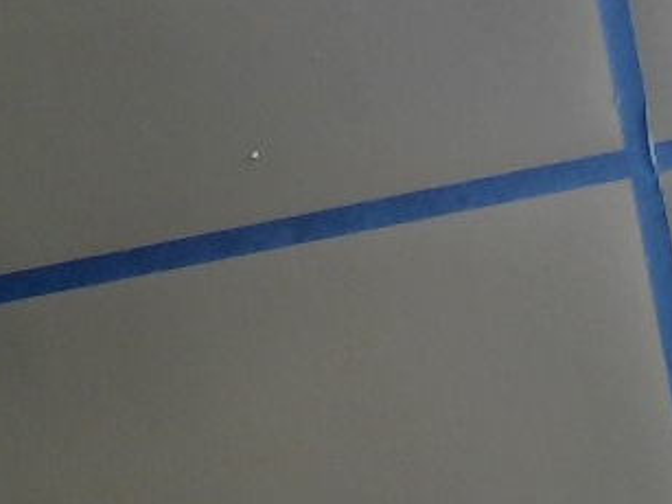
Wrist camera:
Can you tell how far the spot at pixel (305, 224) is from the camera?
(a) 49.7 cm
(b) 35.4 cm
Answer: (b) 35.4 cm
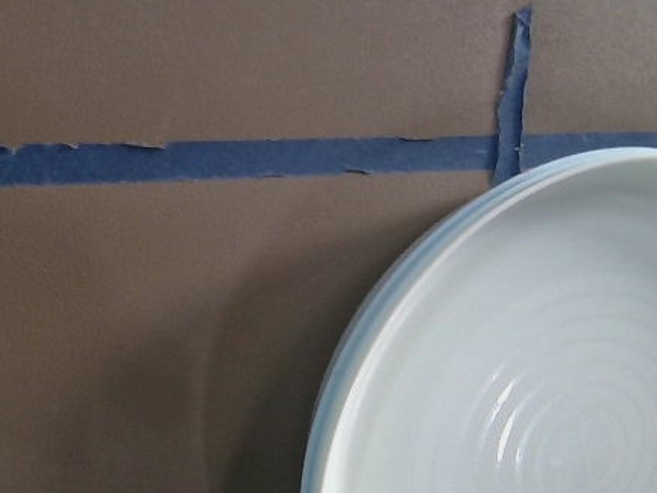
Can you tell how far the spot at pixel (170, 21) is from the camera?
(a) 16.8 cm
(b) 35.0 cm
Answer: (a) 16.8 cm
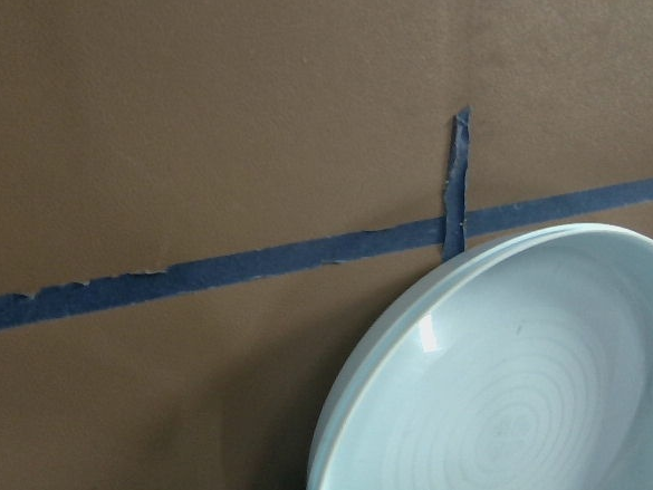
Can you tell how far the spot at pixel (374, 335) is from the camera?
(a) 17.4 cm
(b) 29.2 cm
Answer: (a) 17.4 cm
